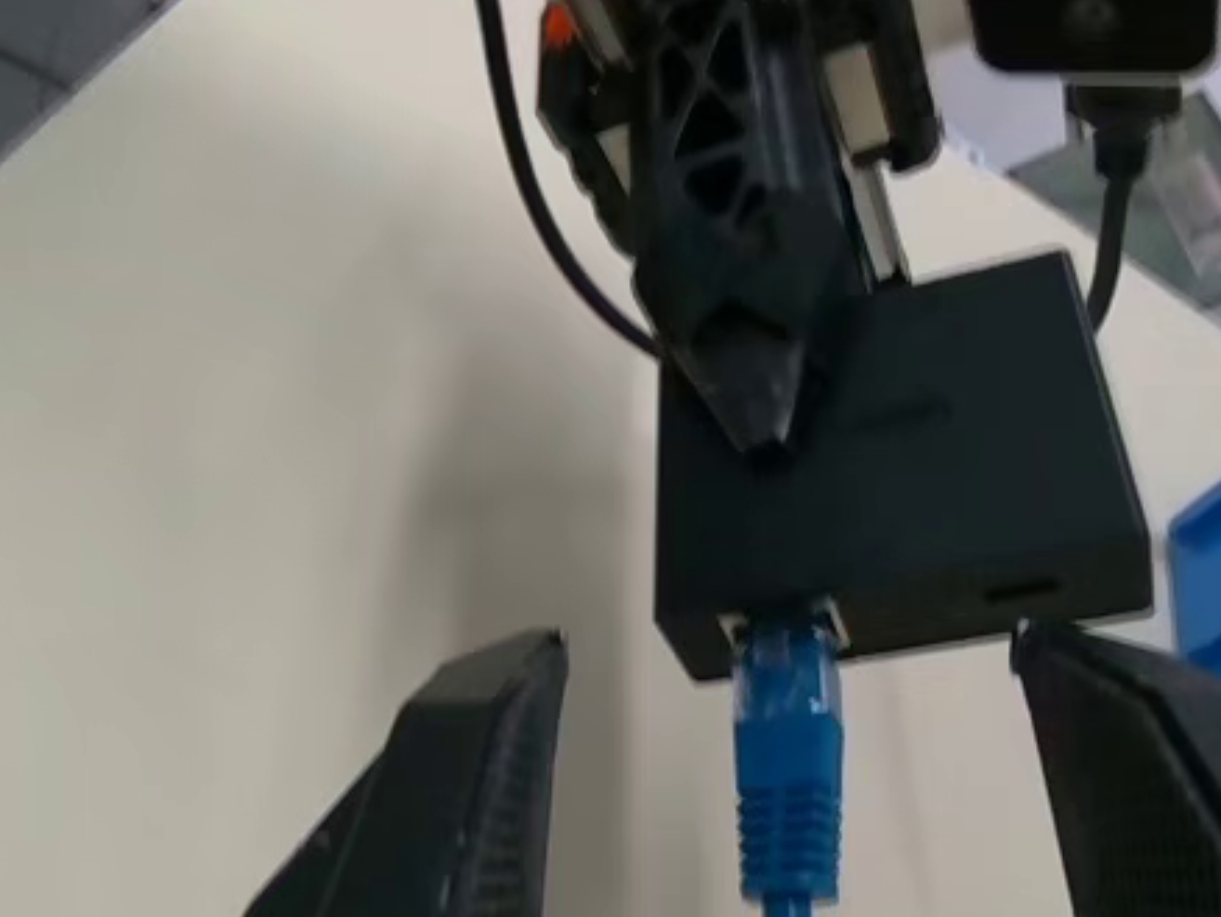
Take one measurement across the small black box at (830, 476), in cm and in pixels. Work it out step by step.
Physical span ≈ 5.5 cm
Endpoints: (660, 505), (1116, 428)
Span in the image = √((1116 − 660)² + (505 − 428)²) = 462 px
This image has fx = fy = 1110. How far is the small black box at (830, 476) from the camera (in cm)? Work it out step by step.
Distance from the camera = focal length × physical span / span in the image = 1110 × 5.5 / 462 = 13.2 cm
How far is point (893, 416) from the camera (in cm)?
13.0
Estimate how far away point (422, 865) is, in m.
0.066
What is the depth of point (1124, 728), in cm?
7.9
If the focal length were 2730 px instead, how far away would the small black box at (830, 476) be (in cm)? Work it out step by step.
Distance from the camera = focal length × physical span / span in the image = 2730 × 5.5 / 462 = 32.5 cm
